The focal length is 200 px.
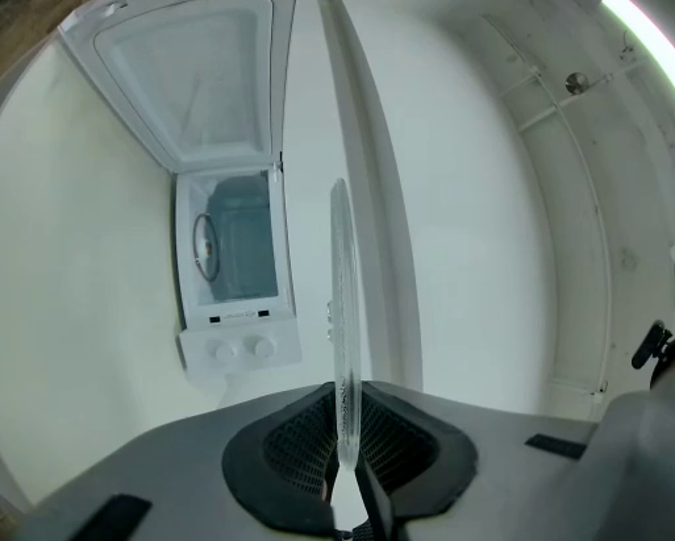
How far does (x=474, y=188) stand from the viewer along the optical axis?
3.059ft

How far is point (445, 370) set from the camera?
2.469ft

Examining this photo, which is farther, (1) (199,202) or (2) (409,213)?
(2) (409,213)

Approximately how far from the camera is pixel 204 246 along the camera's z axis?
477 mm

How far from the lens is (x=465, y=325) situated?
80.2 centimetres

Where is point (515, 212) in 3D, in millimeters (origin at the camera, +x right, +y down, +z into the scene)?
(1184, -413, 1046)

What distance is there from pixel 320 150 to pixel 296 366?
3.180ft

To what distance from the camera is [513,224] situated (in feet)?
3.353

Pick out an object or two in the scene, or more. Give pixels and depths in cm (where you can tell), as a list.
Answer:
- plate [340,304]
- microwave [232,279]: 62.6 cm

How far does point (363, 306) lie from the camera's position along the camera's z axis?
0.837 metres

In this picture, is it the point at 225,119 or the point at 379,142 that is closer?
the point at 225,119

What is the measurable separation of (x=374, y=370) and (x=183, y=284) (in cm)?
78.8

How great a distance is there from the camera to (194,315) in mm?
366

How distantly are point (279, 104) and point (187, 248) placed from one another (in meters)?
0.332

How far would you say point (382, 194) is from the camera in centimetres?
92.2

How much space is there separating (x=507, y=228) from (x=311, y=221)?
3.811ft

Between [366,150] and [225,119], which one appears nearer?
[225,119]

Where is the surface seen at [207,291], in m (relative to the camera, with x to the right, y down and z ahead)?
(-0.333, 0.050, 0.457)
